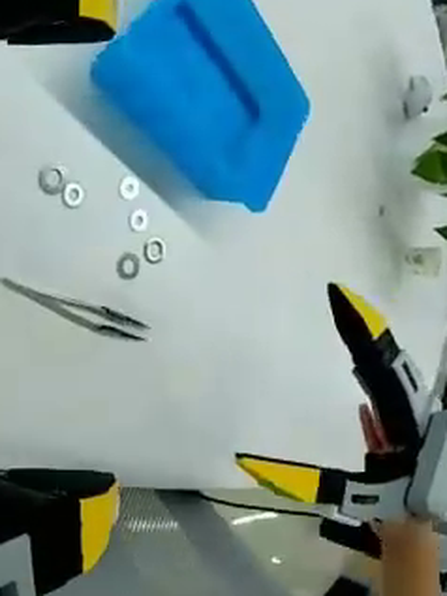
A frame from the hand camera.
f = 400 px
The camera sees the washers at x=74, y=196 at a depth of 23.4 cm.
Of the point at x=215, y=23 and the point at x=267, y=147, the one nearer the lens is the point at x=215, y=23.
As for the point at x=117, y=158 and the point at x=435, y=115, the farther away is the point at x=435, y=115.
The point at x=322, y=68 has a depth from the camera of 41.3 cm.
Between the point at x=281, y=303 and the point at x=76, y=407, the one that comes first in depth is the point at x=76, y=407.
